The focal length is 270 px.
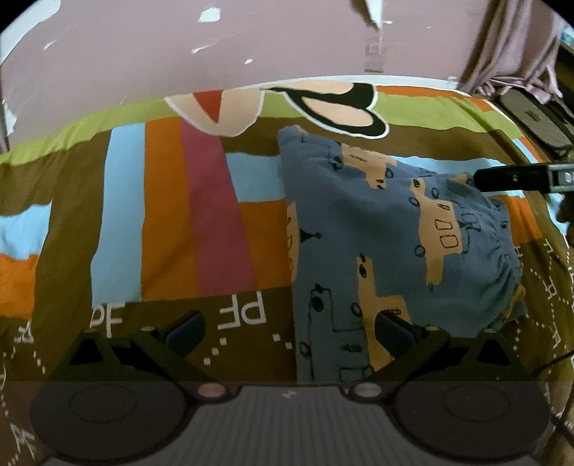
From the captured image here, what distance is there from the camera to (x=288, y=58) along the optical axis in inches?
13.19

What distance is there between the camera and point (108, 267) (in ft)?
0.554

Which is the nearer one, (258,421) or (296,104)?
(258,421)

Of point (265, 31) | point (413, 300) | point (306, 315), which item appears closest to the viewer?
point (306, 315)

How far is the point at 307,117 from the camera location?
283mm

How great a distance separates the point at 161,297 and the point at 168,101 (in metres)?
0.238

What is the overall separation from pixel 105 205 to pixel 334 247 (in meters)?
0.199

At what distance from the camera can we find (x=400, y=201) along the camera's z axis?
0.595 feet

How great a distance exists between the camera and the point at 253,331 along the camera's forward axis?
0.543 ft

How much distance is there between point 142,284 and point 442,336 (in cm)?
18.2

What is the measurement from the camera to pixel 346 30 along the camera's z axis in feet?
1.035

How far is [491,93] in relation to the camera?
44.5 centimetres

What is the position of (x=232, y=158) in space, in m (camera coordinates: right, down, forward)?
(-0.054, -0.083, 0.235)

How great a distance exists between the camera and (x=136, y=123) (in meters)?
0.238

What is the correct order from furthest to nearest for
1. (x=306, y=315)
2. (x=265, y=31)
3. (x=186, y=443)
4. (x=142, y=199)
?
(x=265, y=31) > (x=142, y=199) > (x=306, y=315) > (x=186, y=443)

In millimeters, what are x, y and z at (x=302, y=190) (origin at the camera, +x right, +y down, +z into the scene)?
(8, -39, 179)

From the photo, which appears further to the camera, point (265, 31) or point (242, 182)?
point (265, 31)

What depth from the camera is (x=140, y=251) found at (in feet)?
0.588

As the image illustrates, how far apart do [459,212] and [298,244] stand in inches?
5.49

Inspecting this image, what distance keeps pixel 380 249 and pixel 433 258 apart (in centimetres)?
4.4

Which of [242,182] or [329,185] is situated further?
[242,182]

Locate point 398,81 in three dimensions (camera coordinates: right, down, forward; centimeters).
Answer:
(21.5, -32.9, 42.1)

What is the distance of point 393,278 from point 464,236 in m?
0.074
